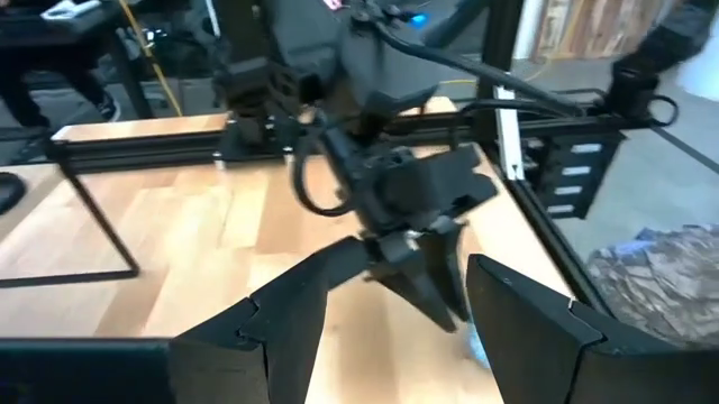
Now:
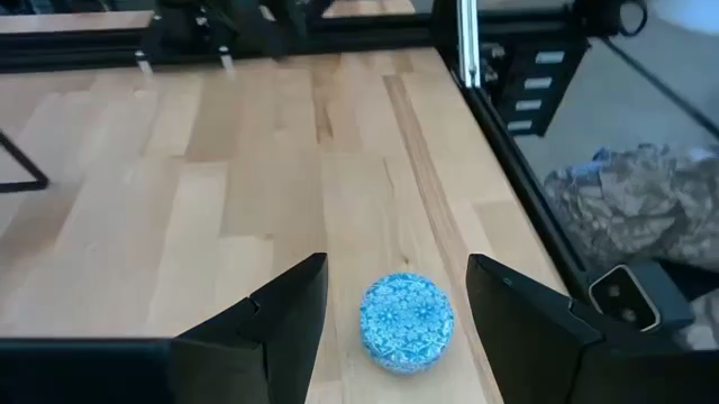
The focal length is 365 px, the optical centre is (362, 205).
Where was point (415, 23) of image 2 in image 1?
[456, 120]
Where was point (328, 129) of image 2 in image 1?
hidden
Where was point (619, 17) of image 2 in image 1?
[647, 112]
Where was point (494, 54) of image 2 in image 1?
[532, 145]
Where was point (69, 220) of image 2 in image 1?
[156, 308]
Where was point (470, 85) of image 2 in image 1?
[513, 178]
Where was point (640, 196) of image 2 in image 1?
[696, 278]
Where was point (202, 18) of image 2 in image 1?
[270, 124]
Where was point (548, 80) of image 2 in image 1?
[586, 168]
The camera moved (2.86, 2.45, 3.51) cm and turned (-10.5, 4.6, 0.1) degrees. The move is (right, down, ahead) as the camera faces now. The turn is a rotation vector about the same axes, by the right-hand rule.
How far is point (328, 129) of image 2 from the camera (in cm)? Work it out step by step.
Same point in image 1: hidden, so can't triangulate
Depth: about 41.8 cm
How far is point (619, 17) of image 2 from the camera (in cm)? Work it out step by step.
Same point in image 1: (647, 112)
Lens distortion: small
With the camera's turn undone = (647, 112) rotated by (10.5, -4.6, -0.1) degrees = (619, 44)
Disparity in y = 44 - 17 = 27 px
Pixels from centre = 44 - 205 = -161 px
Depth = (focal length * move down - pixels from centre * move ahead) / disparity = (365 * 2.45 - (-161) * 3.51) / 27 = (894.25 - (-565.11)) / 27 = 1459.36 / 27 = 54.1 cm
